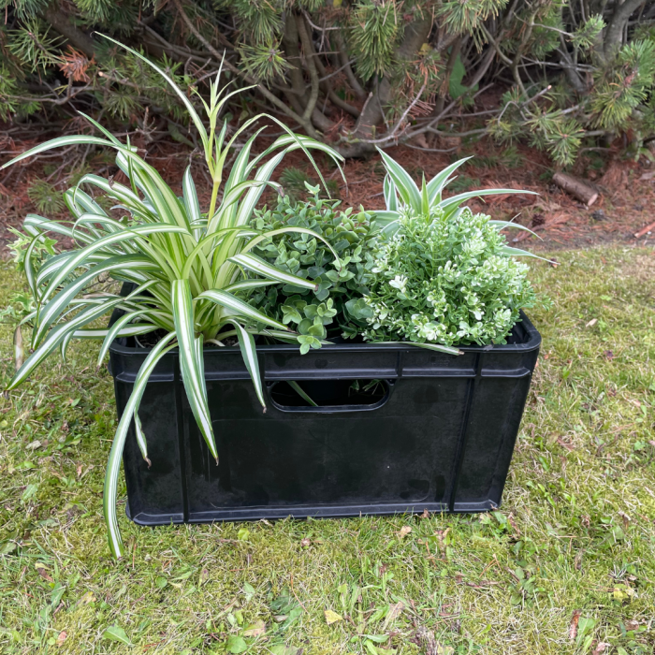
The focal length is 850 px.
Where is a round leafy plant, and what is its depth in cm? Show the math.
Pixel: (317, 267)
Edge pixels: (308, 184), (319, 347)
Apparent size = sqrt((319 - 308)**2 + (347 - 184)**2) = 163 px
Physical size ~ 15.9 cm
Depth = focal length * physical size / apparent size = 850 * 15.9 / 163 = 82.9 cm
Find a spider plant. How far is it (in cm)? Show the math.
Pixel: (431, 198)
Edge pixels: (385, 189), (532, 232)
Apparent size = sqrt((532 - 385)**2 + (232 - 189)**2) = 153 px
Physical size ~ 16.7 cm
Depth = focal length * physical size / apparent size = 850 * 16.7 / 153 = 92.8 cm
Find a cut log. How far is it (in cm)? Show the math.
Pixel: (576, 188)
Edge pixels: (553, 175), (597, 199)
Apparent size = sqrt((597 - 553)**2 + (199 - 175)**2) = 50 px
Physical size ~ 10.2 cm
Depth = focal length * physical size / apparent size = 850 * 10.2 / 50 = 173.4 cm
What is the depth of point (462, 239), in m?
0.816
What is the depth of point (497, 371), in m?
0.807
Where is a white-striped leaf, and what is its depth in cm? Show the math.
Pixel: (122, 443)
Edge pixels: (112, 553), (168, 334)
Apparent size = sqrt((168 - 112)**2 + (553 - 334)**2) = 226 px
Physical size ~ 19.8 cm
Depth = focal length * physical size / apparent size = 850 * 19.8 / 226 = 74.5 cm
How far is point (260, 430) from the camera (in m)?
0.823
